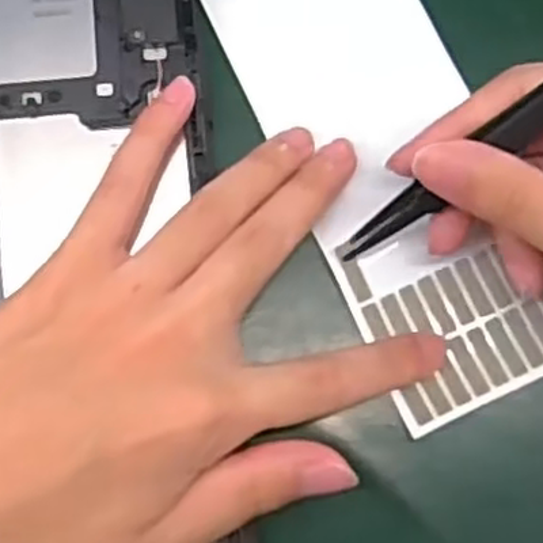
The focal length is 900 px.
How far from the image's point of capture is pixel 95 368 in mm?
243

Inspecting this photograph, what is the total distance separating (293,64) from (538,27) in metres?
0.087

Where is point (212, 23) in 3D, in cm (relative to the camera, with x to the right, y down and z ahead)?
(-2.1, -8.9, 31.5)

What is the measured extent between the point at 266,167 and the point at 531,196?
0.273ft

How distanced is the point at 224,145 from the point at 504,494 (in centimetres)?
14.2

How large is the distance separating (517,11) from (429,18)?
0.101 feet

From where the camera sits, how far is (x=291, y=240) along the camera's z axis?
281 millimetres

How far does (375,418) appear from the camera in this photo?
0.298m

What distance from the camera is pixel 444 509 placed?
11.53 inches

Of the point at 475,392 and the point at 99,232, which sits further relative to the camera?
the point at 475,392

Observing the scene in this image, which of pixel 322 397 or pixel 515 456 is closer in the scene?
pixel 322 397

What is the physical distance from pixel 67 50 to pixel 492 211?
0.483 ft

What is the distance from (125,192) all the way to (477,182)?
0.336 feet

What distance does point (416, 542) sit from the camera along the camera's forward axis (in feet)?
0.950

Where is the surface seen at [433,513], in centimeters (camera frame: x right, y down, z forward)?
(4.9, 7.3, 29.2)

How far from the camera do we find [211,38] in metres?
0.312

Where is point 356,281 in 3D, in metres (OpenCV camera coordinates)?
(0.028, 0.003, 0.302)

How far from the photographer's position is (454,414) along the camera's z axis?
0.298 m

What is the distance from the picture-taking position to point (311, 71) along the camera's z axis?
1.032ft

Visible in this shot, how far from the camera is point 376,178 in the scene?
305 mm

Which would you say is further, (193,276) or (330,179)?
(330,179)
